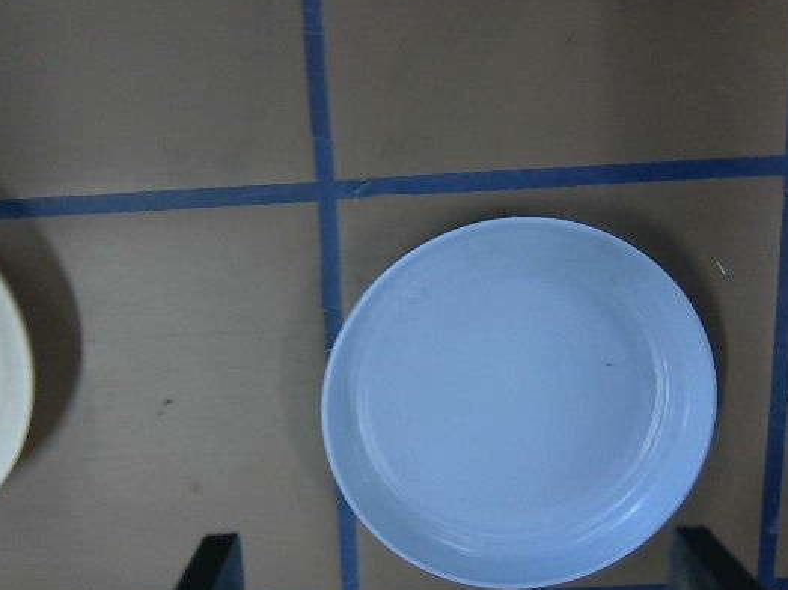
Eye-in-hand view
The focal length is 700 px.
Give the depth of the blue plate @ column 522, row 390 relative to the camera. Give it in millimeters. 347 mm or so.
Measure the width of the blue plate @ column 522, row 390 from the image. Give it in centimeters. 19.0 cm wide.
